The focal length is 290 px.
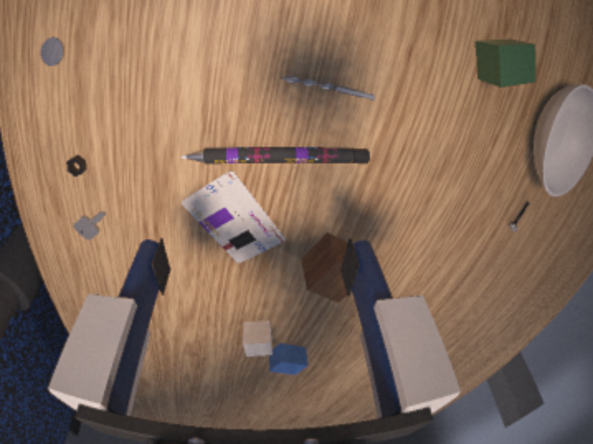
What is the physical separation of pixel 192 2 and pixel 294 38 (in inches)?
2.88

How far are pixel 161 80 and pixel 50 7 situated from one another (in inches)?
4.50

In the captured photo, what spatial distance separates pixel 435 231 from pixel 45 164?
392 millimetres

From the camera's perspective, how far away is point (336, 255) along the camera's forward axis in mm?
246

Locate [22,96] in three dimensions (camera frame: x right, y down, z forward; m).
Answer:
(-0.222, -0.103, 0.145)

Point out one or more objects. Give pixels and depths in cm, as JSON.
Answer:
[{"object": "nut", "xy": [73, 169], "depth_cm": 19.0}, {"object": "coin", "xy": [52, 51], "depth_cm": 13.2}, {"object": "block", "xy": [326, 268], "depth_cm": 24.7}, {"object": "marker", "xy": [279, 155], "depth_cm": 20.6}, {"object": "card", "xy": [233, 218], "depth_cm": 24.6}, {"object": "key", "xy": [88, 225], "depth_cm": 22.5}]

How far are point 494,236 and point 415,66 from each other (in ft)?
0.814

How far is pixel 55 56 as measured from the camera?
13.5 cm

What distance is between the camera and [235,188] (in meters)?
0.229

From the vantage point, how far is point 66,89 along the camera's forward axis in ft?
0.507

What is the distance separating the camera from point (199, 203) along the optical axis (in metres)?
0.233

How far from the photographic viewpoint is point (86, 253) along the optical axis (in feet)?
0.818

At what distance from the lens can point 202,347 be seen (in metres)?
0.371

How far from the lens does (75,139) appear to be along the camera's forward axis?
0.179m

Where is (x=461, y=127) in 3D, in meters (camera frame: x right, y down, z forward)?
(0.151, -0.080, 0.224)
